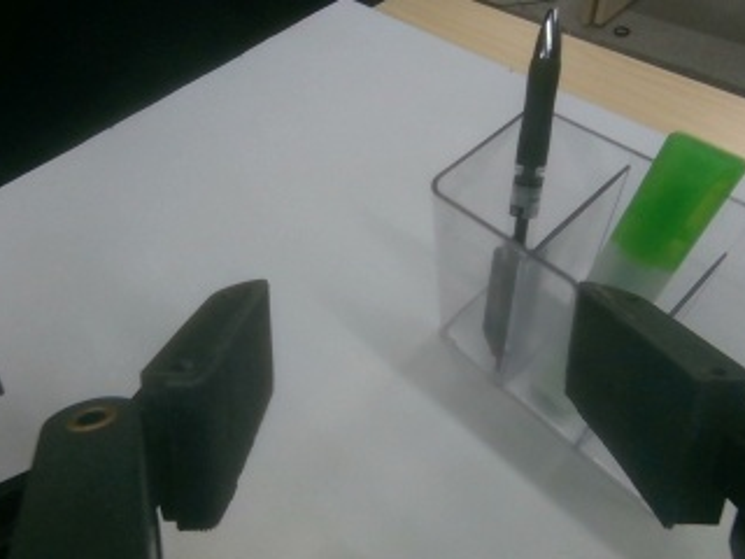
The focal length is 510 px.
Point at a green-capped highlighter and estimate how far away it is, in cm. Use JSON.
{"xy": [694, 173], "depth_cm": 15.6}
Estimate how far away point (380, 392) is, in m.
0.243
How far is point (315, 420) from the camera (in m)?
0.238
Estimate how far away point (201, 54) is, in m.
0.453
